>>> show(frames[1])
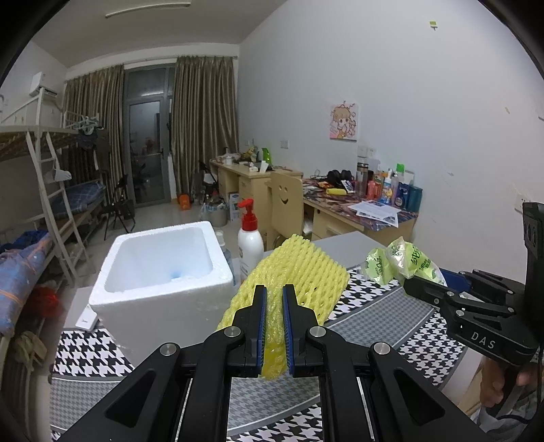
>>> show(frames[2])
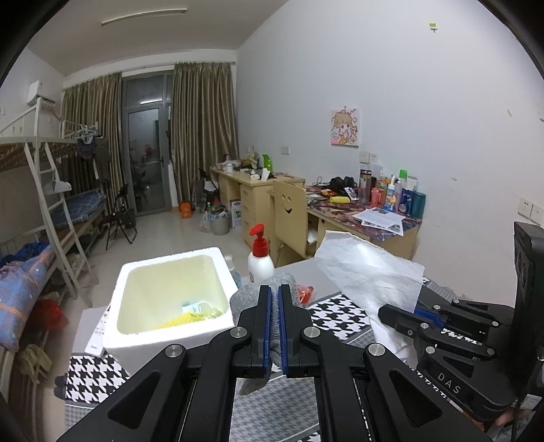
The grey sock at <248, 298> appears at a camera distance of 130 mm.
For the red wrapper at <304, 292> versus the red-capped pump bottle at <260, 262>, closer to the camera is the red-capped pump bottle.
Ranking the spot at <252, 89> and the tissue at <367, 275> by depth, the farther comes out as the spot at <252, 89>.
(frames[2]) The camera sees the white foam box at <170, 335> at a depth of 175 mm.
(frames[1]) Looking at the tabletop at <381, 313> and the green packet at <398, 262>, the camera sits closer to the green packet.
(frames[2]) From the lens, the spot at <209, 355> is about 66 mm away.
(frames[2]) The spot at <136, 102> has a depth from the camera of 2512 mm.
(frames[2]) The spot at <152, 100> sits 2653 mm from the camera.
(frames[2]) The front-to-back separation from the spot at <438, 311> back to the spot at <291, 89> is 1718 mm.
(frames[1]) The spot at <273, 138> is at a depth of 2433 mm.
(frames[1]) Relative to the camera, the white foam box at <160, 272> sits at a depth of 335 mm.
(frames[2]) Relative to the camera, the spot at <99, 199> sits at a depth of 2371 mm.
